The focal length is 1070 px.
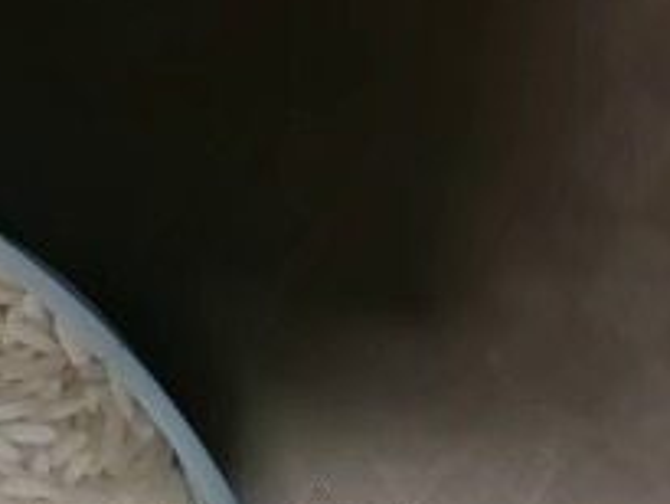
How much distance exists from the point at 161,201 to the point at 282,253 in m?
0.02

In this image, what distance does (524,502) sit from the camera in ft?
0.45

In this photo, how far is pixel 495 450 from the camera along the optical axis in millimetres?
135

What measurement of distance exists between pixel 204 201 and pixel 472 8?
3.9 centimetres

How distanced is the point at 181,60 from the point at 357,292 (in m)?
0.03

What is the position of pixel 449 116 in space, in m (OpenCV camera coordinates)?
(0.014, -0.016, 0.128)

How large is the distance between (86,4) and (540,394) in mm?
72

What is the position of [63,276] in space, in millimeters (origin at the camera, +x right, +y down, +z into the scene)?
(-31, 3, 125)

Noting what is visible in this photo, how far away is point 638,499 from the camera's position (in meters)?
0.14

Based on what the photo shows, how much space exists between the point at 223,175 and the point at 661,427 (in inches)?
2.54

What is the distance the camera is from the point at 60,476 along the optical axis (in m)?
0.12

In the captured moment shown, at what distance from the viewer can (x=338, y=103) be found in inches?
5.00

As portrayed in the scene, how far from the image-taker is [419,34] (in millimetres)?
126

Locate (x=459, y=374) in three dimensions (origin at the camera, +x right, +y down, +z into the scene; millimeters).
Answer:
(16, 16, 133)

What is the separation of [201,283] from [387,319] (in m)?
0.02

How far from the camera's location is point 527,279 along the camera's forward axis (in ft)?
0.43

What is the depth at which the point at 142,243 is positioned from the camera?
12.8cm

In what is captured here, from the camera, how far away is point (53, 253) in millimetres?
127
